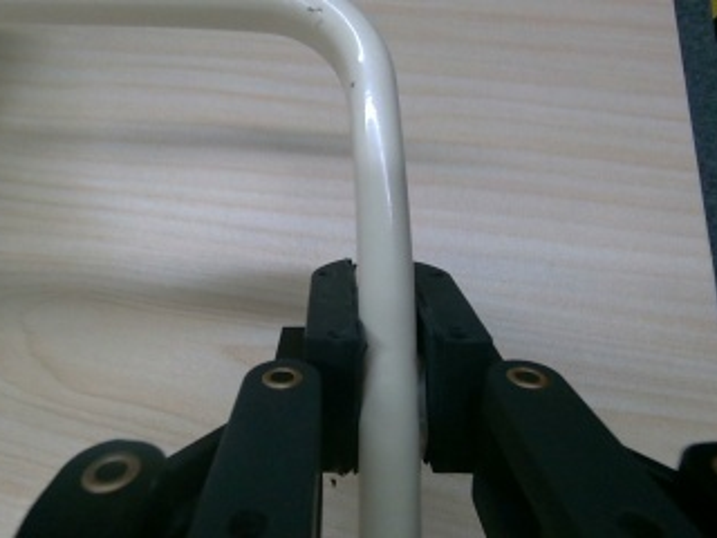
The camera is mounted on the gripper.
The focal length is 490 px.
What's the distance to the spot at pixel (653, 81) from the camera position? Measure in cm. 18.7 cm
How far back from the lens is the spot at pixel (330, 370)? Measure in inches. 3.0 in
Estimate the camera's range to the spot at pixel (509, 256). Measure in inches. 6.2 in
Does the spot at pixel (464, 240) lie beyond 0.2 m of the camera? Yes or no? no
